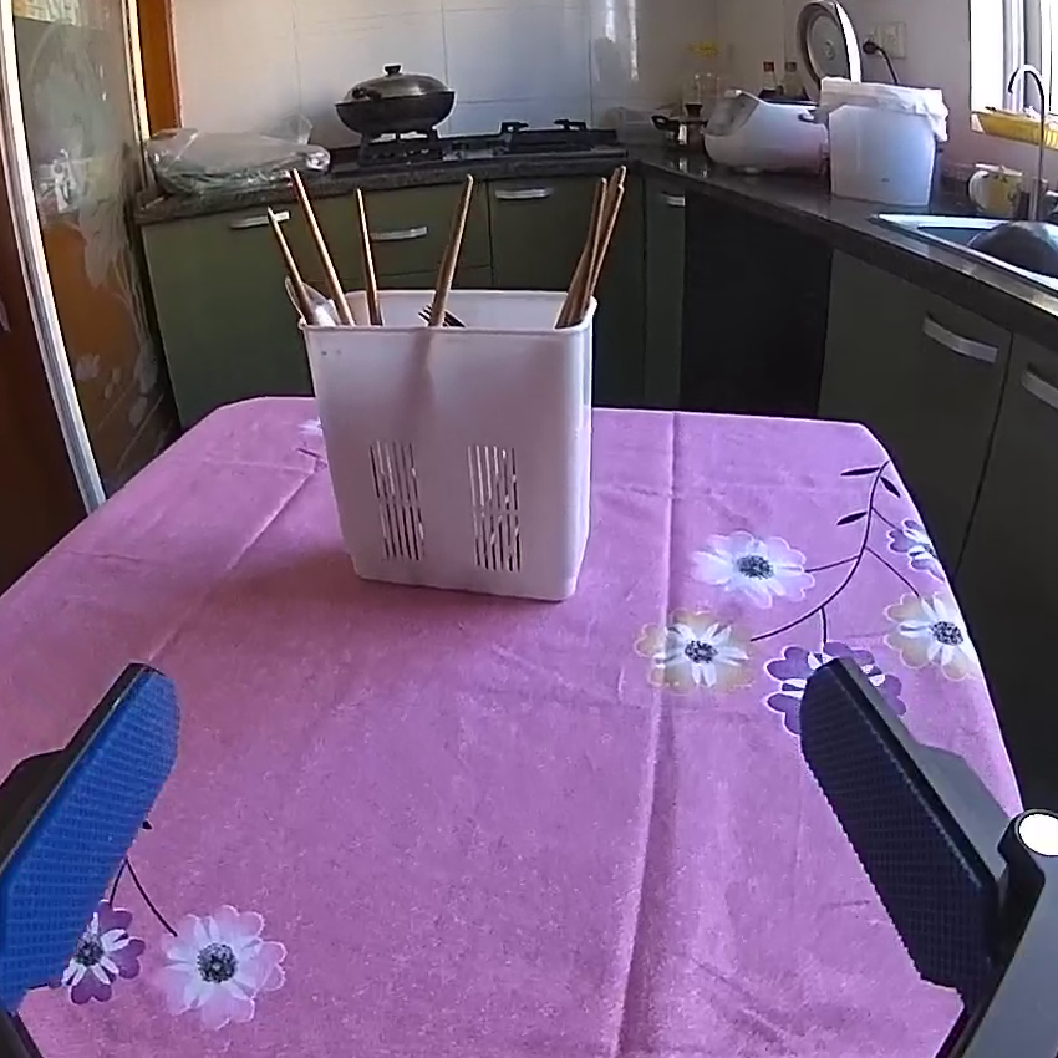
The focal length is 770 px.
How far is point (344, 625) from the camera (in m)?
0.41
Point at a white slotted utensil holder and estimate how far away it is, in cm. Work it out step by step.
Location: (457, 453)
Edge pixels: (325, 440), (589, 446)
Apparent size = √((589 − 325)² + (446 − 440)²) = 264 px
Physical size ≈ 13.8 cm
Depth = focal length × physical size ÷ apparent size = 770 × 13.8 ÷ 264 = 40.2 cm
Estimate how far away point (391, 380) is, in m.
0.37
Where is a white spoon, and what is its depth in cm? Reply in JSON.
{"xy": [304, 304], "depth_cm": 38.0}
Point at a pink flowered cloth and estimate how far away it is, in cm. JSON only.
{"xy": [488, 764], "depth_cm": 31.9}
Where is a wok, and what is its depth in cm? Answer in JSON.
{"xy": [395, 105], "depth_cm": 181.6}
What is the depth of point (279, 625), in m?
0.41
